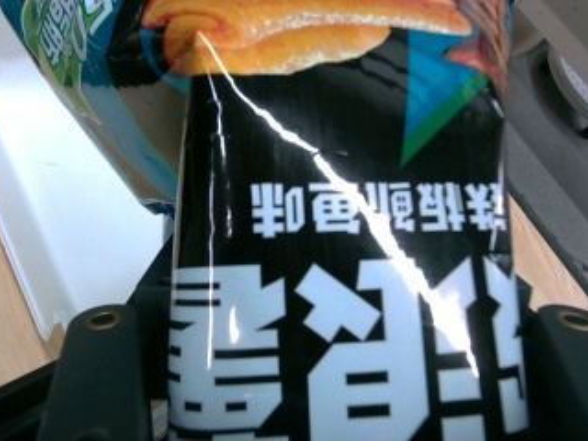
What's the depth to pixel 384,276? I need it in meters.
0.062m
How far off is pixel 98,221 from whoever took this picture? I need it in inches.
12.1in
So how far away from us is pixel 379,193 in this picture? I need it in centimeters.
6.2cm
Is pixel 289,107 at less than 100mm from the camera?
yes
